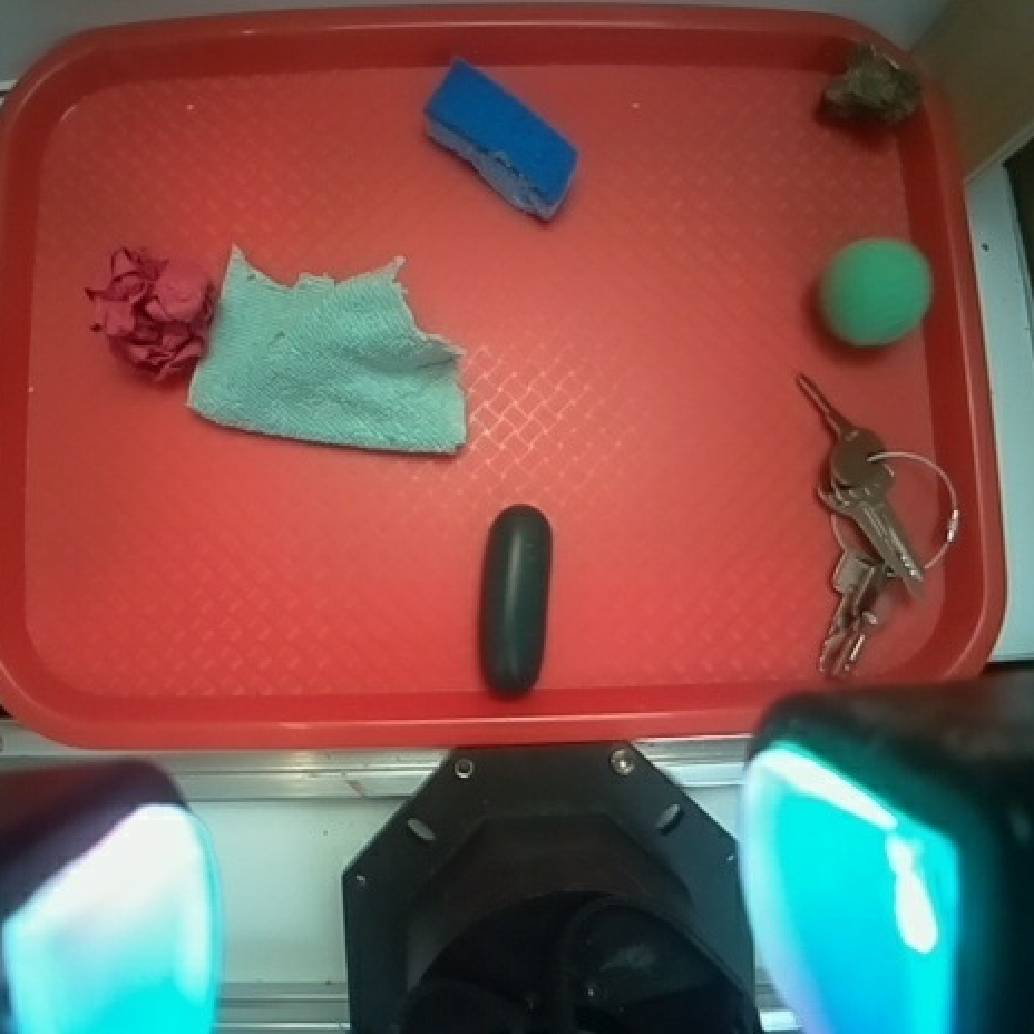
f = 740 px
The actual length of the blue sponge near (500, 134) is close to 7.3 cm.
To grasp the green ball near (874, 295), the gripper must open about 4.5 cm.
A grasp on the blue sponge near (500, 134) requires a jaw opening of about 3.6 cm.
The camera depth at the pale teal cloth near (330, 364) is 30.4 cm.
In reality, the crumpled red rag near (148, 313) is 4.8 cm wide.
